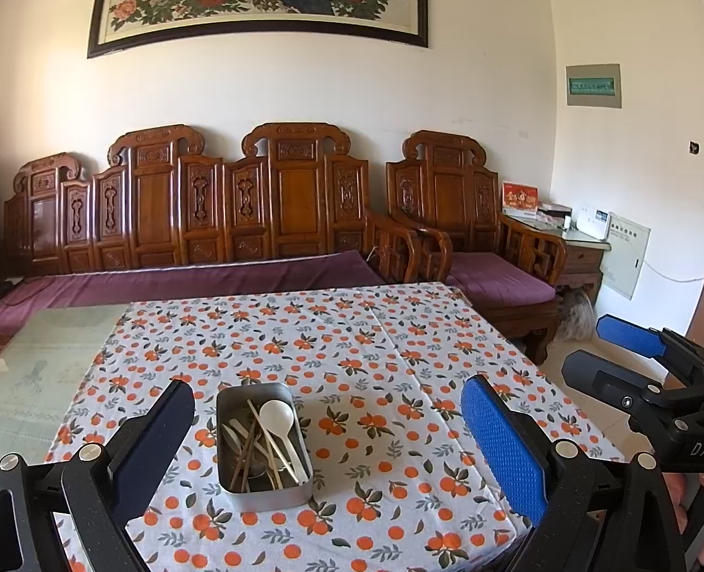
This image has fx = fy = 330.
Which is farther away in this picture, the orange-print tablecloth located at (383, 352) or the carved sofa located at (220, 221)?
The carved sofa.
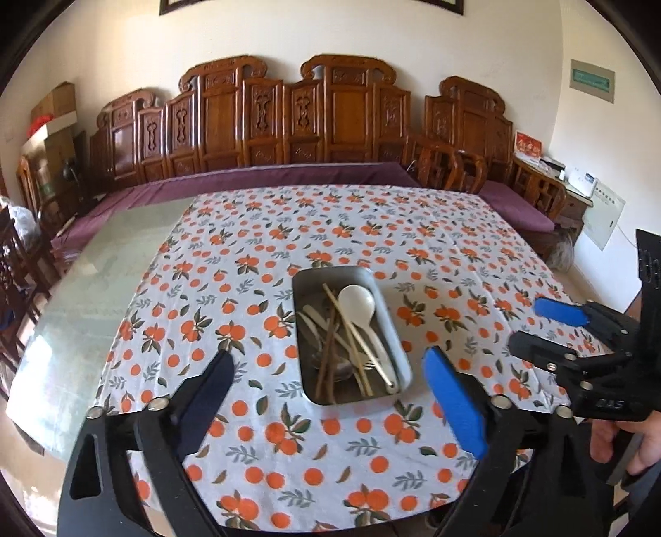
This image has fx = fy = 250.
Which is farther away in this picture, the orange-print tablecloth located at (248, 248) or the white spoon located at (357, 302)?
The orange-print tablecloth.
